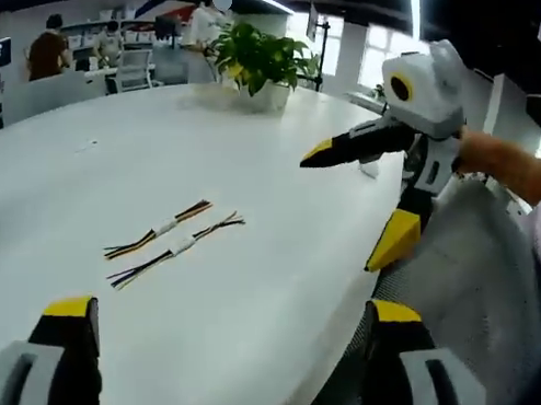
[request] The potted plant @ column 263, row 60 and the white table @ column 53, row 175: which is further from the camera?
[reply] The potted plant, I'd say.
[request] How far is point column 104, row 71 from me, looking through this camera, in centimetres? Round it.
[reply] Close to 199 centimetres.
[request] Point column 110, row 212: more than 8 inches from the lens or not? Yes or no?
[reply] yes
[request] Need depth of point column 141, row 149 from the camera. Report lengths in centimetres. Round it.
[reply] It's 42 centimetres away.
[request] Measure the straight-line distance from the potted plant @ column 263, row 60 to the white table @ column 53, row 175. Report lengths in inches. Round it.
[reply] Somewhere around 27 inches.
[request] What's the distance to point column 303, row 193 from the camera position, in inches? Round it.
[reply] That's 16 inches.
